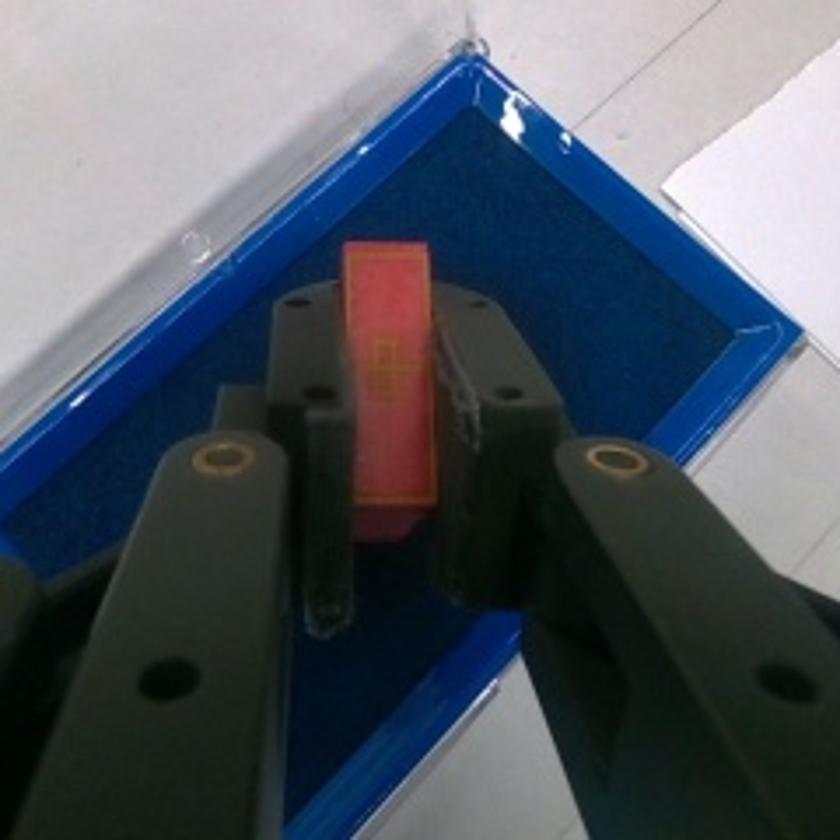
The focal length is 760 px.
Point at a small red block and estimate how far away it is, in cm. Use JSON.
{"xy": [390, 393], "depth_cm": 10.4}
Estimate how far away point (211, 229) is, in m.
0.153
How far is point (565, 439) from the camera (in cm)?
8.5
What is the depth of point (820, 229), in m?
0.157
